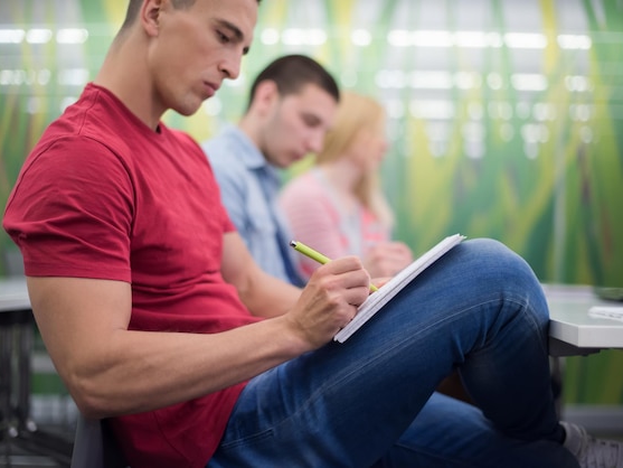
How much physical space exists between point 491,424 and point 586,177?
3206mm

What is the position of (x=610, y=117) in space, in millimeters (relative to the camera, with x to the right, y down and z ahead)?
(1701, -666, 4148)

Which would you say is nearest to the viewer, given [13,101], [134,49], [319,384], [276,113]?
[319,384]

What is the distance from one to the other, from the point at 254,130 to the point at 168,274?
1.49m

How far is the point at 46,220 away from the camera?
95 cm

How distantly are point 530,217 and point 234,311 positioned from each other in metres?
3.22

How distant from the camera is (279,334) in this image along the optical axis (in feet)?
3.28

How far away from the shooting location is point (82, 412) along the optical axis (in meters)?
0.99

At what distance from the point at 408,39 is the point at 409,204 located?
3.12 ft

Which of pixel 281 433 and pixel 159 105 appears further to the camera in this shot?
pixel 159 105

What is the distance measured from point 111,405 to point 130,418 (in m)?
0.14

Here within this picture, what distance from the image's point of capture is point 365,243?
319cm

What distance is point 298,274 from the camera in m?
2.49

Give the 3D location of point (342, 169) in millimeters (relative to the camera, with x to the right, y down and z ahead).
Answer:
(137, -282, 3180)

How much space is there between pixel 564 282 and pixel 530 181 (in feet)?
2.02

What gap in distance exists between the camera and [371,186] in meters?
3.38

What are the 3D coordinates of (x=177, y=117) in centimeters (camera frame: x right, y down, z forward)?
(-78, -68, 418)

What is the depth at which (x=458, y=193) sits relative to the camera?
421 cm

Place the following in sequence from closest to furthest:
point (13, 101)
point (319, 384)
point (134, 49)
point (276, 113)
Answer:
point (319, 384), point (134, 49), point (276, 113), point (13, 101)

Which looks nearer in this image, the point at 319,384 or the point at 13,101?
the point at 319,384

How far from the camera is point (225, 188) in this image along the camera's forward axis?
2.16m

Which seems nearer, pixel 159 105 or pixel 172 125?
pixel 159 105

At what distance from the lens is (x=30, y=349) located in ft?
11.0
